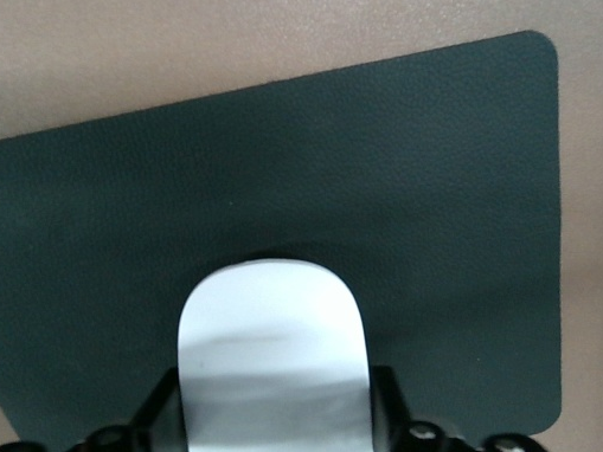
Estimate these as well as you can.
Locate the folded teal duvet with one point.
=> folded teal duvet not found
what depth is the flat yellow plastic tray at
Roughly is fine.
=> flat yellow plastic tray not found
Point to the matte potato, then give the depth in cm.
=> no matte potato in view
Depth to the mouse, please. Roughly is fine.
=> 15 cm
